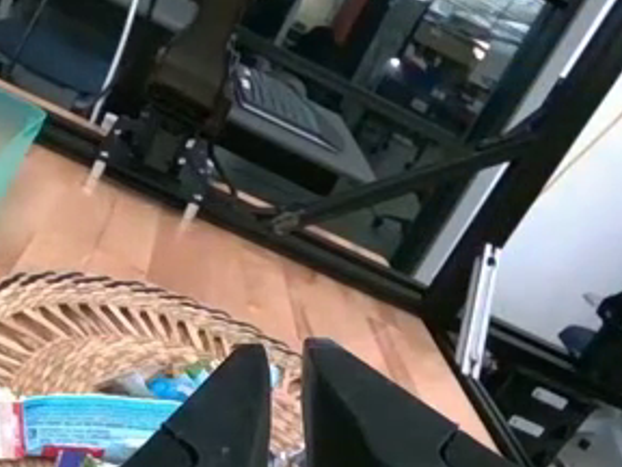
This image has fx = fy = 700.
Estimate the camera's range to the spot at pixel <383, 364>. A rough figure will do.

About 644 mm.

Depth estimate for the spot at pixel <303, 22>, please. A rough figure will do.

Close to 2844 mm.

Is the spot at pixel <214, 297> less than 300 mm out from the lens?

No.

Who is nearer to the camera, the spot at pixel <258, 312> or the spot at pixel <599, 68>?

The spot at pixel <258, 312> is closest.

Which is nearer to us in this shot, the spot at pixel <158, 297> or the spot at pixel <601, 286>?

That would be the spot at pixel <158, 297>.

Between the spot at pixel <158, 297> and the spot at pixel <599, 68>, how far is it? A rough figure will do.

Straight line: 504 mm.

